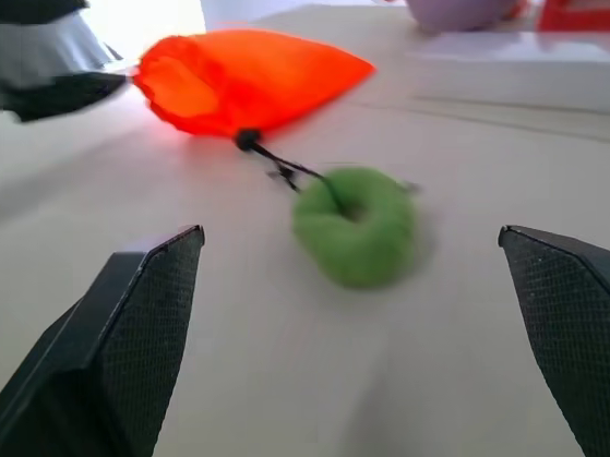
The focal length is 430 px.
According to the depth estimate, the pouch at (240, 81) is 32.4 cm from the camera.
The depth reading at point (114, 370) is 6.2 cm.
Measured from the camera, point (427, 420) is 12.5 cm away.
